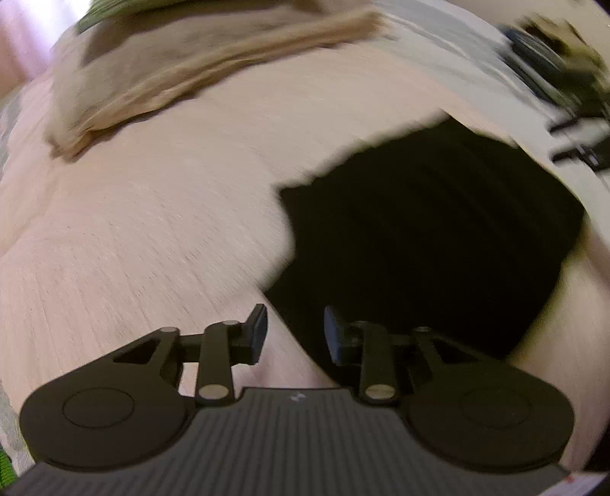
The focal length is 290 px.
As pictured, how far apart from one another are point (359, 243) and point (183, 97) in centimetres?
38.6

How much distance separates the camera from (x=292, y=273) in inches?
10.34

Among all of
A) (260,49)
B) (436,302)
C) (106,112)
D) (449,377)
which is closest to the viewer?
(449,377)

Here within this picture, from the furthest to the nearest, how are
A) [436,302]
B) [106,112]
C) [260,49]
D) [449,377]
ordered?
[260,49] > [106,112] > [436,302] > [449,377]

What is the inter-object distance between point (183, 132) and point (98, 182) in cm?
14.8

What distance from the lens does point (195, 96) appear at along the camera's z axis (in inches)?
16.20

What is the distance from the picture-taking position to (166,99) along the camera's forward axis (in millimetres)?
381

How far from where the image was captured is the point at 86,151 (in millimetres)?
360

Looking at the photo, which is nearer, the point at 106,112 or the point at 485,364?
the point at 485,364

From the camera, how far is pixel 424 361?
0.073 meters

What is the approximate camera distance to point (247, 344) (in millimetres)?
90

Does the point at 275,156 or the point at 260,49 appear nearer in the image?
the point at 275,156

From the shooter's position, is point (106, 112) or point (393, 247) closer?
point (393, 247)

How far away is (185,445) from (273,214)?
0.870ft

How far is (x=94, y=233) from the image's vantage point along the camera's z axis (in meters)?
0.291

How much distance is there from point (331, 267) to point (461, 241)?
5.84 inches

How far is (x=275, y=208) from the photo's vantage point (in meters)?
0.302

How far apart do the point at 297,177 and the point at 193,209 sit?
0.407 feet

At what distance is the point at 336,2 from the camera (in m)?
0.424

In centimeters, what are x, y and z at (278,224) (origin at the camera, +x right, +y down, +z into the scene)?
(-2.0, -2.0, 29.2)

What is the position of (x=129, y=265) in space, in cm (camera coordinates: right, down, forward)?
(-18.5, 2.4, 27.1)

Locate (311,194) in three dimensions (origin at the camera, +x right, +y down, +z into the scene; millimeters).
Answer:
(14, -52, 300)

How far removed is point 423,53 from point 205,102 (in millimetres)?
495
